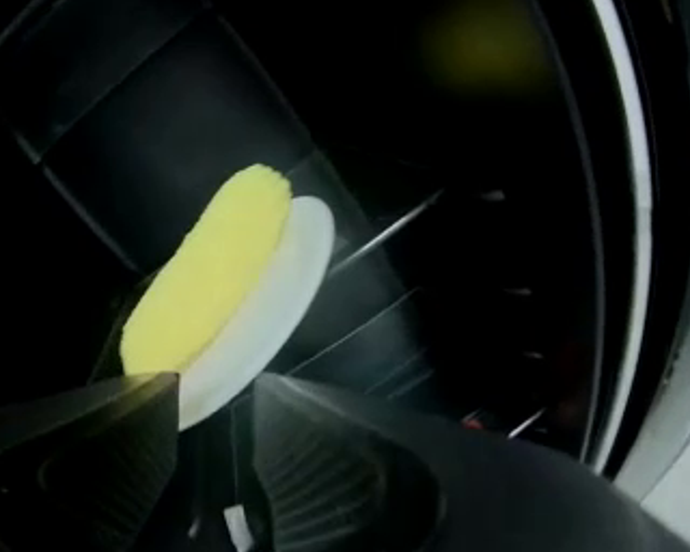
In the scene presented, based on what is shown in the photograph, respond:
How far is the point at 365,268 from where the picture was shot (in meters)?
0.43

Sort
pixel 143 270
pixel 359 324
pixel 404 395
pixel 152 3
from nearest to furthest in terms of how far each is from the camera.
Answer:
pixel 152 3 → pixel 143 270 → pixel 359 324 → pixel 404 395

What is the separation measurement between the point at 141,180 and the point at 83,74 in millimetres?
143

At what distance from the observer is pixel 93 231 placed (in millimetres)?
304

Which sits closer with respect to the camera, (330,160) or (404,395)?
(330,160)

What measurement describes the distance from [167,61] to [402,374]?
57.9 centimetres

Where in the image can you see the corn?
[205, 277]

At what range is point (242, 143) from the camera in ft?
1.09

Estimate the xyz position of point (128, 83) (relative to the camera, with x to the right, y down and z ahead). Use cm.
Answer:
(-22.1, -20.9, 25.6)

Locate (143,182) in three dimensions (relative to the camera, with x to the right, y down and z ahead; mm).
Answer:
(-223, -104, 308)

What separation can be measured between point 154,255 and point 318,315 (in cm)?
22.5

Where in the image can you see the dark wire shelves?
(54,123)

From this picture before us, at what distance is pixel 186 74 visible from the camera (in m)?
0.28

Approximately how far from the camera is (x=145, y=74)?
259mm

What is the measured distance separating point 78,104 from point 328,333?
42.7 cm

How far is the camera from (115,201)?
0.999ft

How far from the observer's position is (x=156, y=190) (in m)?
0.32

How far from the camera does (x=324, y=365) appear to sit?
1.623 ft

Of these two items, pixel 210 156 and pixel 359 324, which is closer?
pixel 210 156
